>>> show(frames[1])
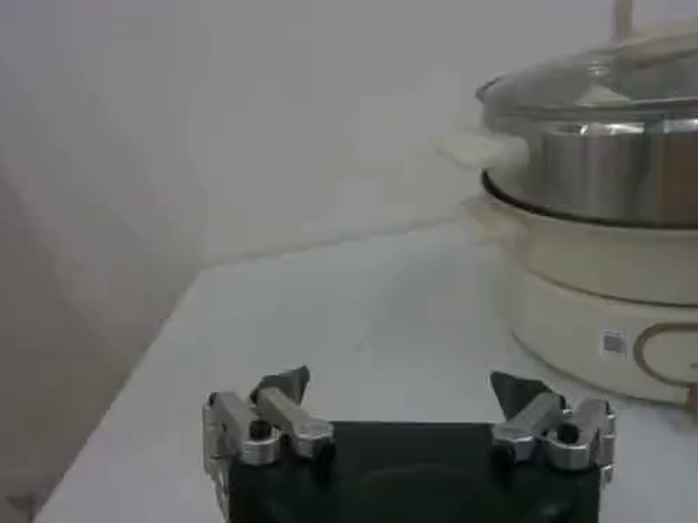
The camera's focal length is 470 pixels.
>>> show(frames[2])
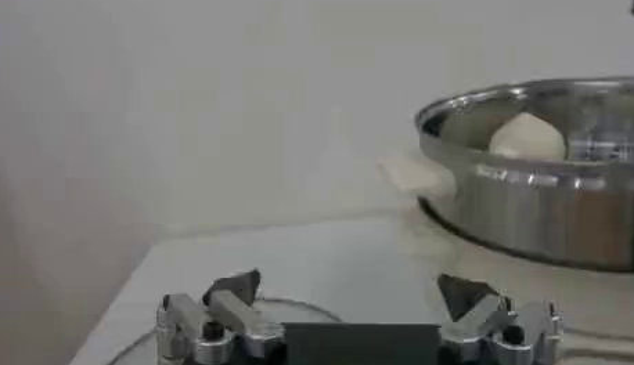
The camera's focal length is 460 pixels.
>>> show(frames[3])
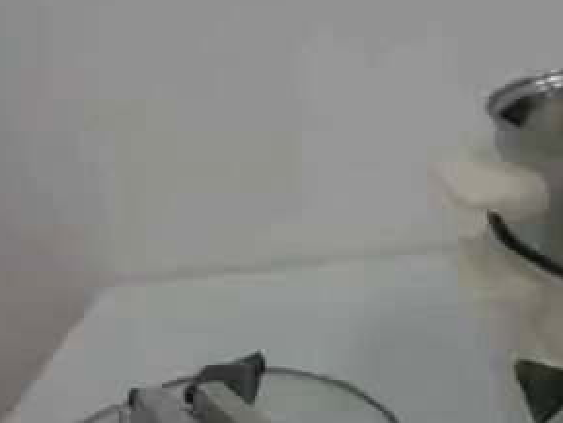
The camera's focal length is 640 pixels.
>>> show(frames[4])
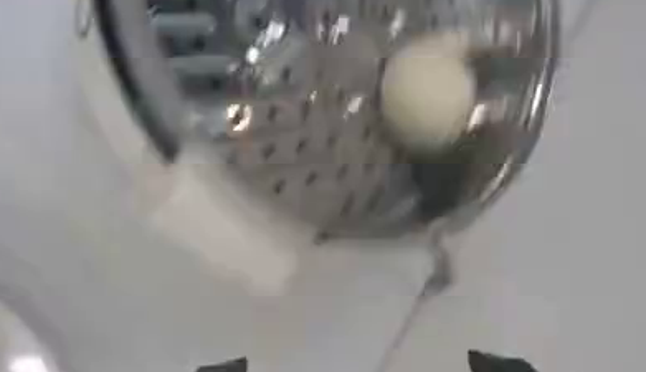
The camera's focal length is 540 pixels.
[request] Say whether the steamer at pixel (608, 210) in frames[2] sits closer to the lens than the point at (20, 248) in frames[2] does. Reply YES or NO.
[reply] YES
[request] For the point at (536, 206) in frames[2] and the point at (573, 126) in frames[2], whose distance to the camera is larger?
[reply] The point at (573, 126) in frames[2]
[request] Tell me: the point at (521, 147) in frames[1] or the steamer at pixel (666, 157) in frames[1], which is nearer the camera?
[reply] The steamer at pixel (666, 157) in frames[1]
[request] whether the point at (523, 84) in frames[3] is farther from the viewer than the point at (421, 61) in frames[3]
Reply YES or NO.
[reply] NO
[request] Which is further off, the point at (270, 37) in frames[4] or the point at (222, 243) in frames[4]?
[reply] The point at (270, 37) in frames[4]
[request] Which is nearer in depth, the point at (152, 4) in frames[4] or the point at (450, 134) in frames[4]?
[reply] The point at (152, 4) in frames[4]
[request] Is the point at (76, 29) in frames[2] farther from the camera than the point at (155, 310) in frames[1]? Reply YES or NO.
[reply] NO
